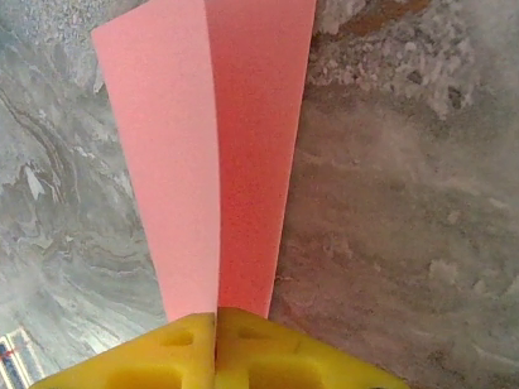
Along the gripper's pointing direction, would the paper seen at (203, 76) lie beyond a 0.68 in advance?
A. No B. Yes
B
